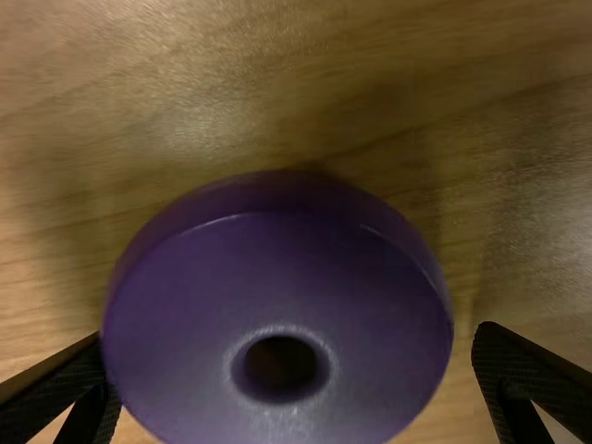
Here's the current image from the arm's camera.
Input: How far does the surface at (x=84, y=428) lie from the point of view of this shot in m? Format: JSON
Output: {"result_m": 0.066}
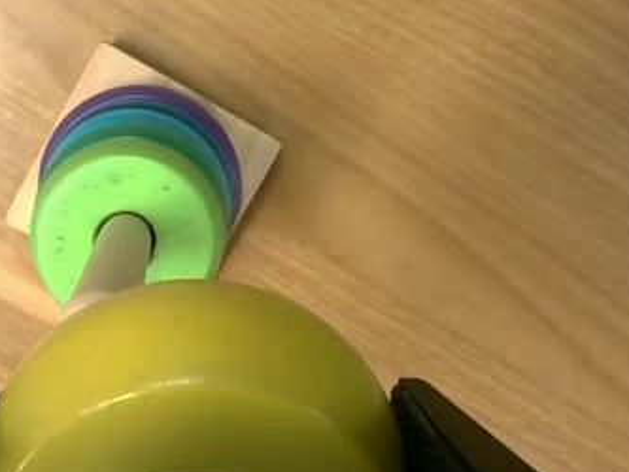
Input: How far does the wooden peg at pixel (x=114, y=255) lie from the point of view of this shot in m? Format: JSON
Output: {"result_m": 0.170}
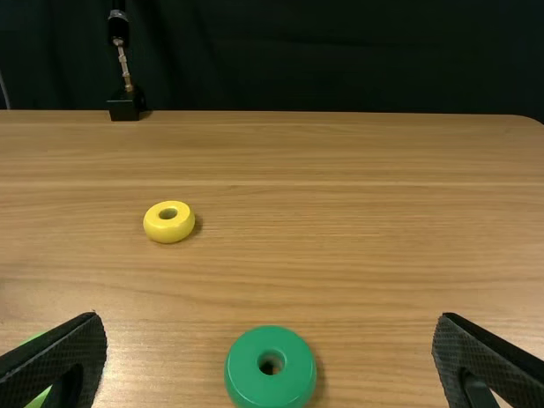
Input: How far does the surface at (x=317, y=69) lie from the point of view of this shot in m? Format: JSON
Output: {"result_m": 0.657}
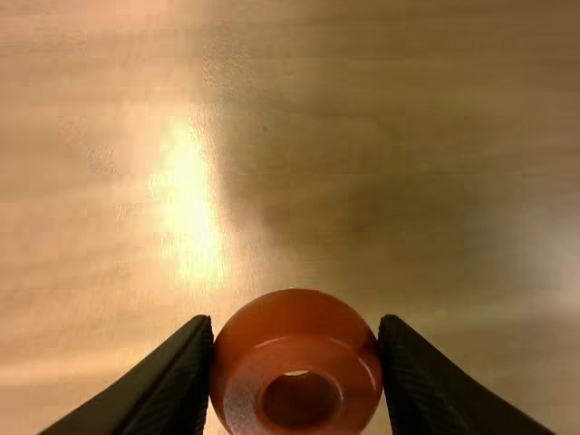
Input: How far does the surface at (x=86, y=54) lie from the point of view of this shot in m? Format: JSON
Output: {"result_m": 0.112}
